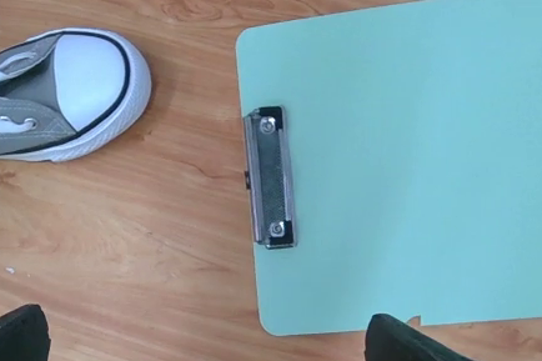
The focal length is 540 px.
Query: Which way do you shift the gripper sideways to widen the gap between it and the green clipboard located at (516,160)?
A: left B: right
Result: A: left
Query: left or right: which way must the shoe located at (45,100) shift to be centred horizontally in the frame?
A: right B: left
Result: A: right
